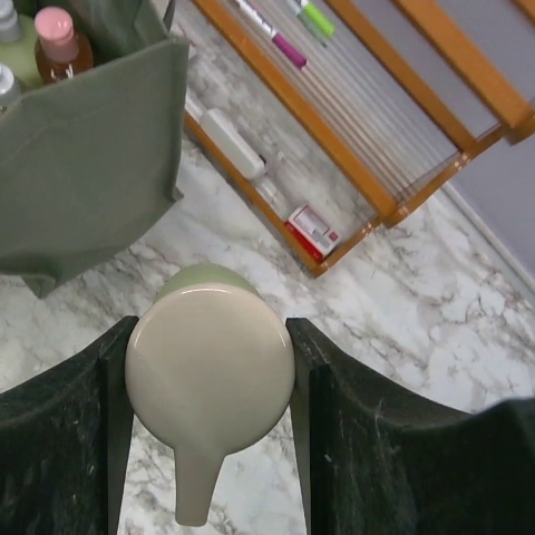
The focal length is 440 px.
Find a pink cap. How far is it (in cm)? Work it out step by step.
Location: (52, 21)
Opposite edges: (40, 38), (73, 31)
Size in pixels = sqrt((73 - 40)^2 + (38 - 31)^2) = 34 px
Real size ≈ 2.8 cm
Depth = focal length * real size / size in pixels = 440 * 2.8 / 34 = 36.2 cm
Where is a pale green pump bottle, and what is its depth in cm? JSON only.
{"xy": [6, 39], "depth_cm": 42.2}
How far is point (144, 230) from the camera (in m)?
0.527
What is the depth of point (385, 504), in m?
0.064
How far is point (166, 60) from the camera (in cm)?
27.6
